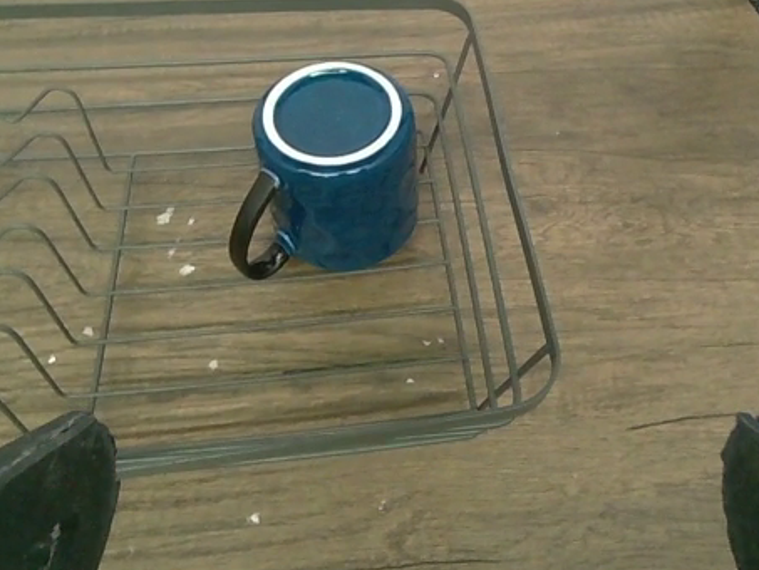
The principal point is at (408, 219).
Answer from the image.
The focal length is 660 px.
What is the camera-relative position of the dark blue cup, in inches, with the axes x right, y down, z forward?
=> (-1.4, -1.9, 13.0)
